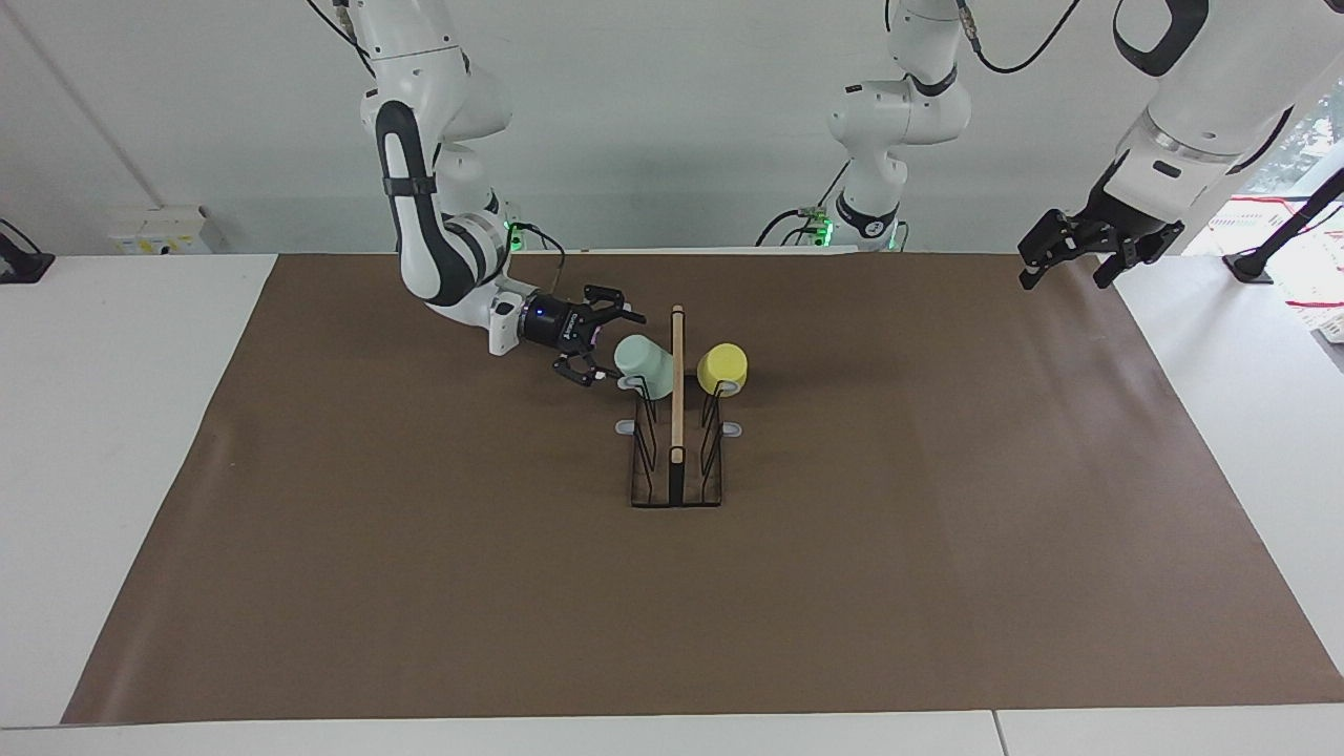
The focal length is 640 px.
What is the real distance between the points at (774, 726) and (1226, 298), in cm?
117.4
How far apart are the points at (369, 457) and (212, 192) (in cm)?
134.0
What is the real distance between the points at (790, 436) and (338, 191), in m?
1.533
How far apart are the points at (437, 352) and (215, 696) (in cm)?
55.8
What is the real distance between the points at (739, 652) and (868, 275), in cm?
72.6
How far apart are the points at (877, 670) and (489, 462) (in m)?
0.612
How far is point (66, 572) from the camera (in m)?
0.872
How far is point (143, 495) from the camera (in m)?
0.936
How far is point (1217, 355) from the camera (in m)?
1.136
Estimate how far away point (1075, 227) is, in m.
0.657
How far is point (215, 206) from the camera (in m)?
1.851
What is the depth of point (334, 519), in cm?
92.2
